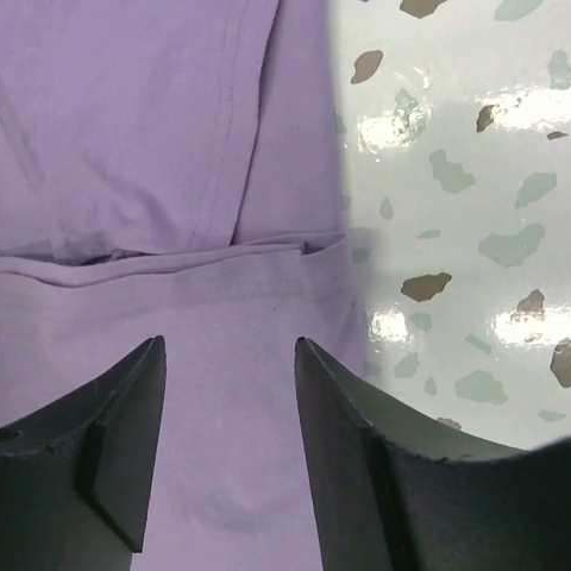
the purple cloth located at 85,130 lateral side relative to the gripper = left
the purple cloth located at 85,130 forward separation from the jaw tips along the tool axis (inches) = 5
